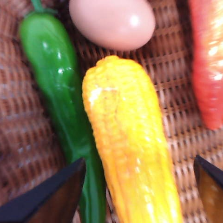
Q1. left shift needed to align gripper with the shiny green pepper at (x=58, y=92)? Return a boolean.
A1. True

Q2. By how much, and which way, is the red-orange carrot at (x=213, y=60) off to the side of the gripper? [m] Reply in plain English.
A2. Laterally, the red-orange carrot at (x=213, y=60) lies away from the gripper tips by 0.050 m to the right.

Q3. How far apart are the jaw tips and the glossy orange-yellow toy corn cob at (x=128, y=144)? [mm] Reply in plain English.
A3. The glossy orange-yellow toy corn cob at (x=128, y=144) lies roughly 13 mm from the fingertips.

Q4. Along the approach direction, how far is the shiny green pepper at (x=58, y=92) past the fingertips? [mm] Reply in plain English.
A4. The forward offset of the shiny green pepper at (x=58, y=92) from the gripper's fingertips along the gripper's axis is 31 mm.

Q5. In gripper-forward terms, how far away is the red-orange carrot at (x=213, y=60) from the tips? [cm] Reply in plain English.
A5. Looking down the gripper's axis, the fingertips are behind the red-orange carrot at (x=213, y=60) by 4.5 cm.

